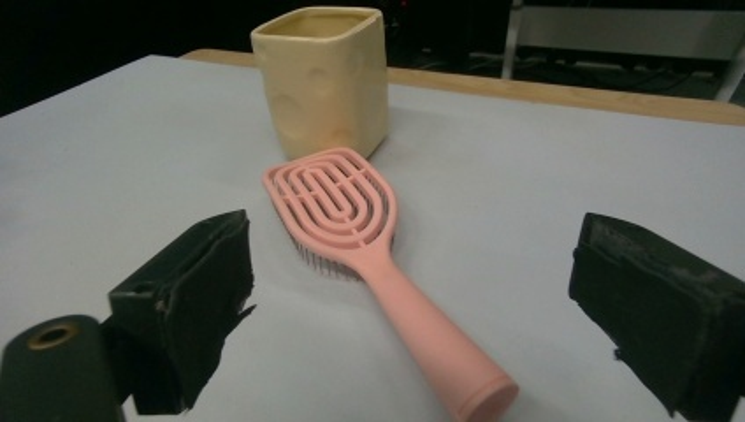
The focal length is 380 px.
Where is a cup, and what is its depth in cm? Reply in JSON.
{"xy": [318, 48], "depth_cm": 25.4}
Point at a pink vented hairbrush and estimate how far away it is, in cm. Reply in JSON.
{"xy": [329, 192], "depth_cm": 25.8}
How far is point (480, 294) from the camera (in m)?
0.22
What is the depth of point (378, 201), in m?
0.24
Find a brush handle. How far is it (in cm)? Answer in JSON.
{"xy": [475, 387], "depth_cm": 14.9}
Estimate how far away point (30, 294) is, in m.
0.25
